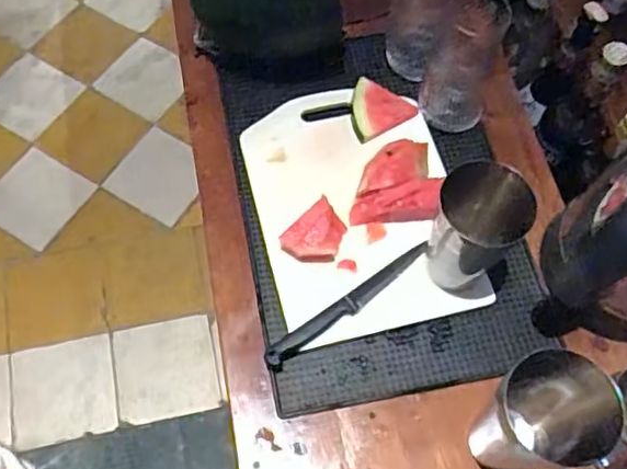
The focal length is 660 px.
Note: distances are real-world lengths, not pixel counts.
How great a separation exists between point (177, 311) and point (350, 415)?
2.589ft

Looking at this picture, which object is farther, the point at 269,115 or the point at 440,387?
the point at 269,115

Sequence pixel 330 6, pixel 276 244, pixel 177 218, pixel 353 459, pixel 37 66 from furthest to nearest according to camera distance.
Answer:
pixel 37 66
pixel 177 218
pixel 330 6
pixel 276 244
pixel 353 459

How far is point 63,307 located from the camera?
4.356ft

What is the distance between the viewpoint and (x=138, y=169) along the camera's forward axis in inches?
58.26

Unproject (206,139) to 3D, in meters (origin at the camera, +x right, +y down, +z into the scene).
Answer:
(-0.121, -0.107, 0.749)

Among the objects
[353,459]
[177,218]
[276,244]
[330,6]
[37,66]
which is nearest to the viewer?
[353,459]

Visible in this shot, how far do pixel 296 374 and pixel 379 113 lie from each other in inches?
12.09

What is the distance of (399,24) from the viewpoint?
0.828 meters

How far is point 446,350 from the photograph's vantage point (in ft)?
2.154

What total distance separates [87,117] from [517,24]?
40.23 inches

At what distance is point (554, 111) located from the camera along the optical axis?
0.818m

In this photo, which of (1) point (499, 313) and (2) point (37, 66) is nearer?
(1) point (499, 313)

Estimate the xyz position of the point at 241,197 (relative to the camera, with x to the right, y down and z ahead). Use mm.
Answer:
(-78, -40, 723)

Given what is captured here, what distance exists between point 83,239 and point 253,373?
853mm

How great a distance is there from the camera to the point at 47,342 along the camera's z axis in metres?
1.298

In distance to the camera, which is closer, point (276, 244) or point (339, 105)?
point (276, 244)

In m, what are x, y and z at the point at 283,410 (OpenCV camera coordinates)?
(-0.029, 0.167, 0.628)

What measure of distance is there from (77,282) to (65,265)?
0.044 meters

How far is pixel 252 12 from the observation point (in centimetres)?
72.4

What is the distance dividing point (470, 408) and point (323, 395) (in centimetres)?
14.2

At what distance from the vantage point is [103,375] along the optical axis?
4.174 feet

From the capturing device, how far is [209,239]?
0.707 m
